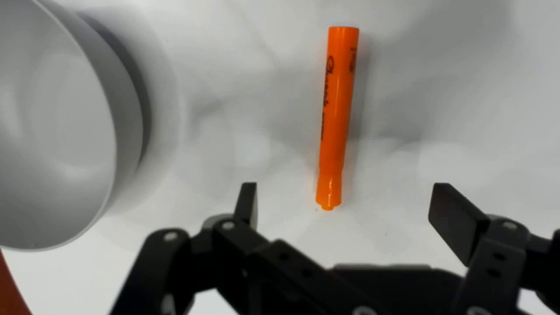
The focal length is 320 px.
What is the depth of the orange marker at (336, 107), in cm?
20.8
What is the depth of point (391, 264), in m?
0.246
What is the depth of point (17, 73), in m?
0.250
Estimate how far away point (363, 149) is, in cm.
22.4
